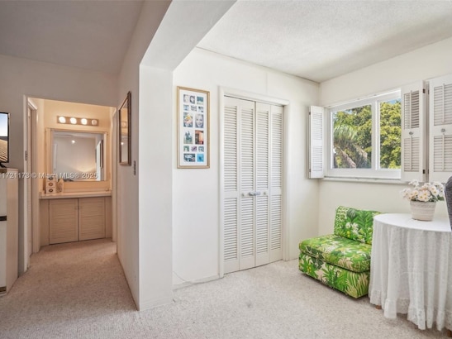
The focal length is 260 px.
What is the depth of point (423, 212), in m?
2.21
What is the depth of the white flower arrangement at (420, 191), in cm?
223.8
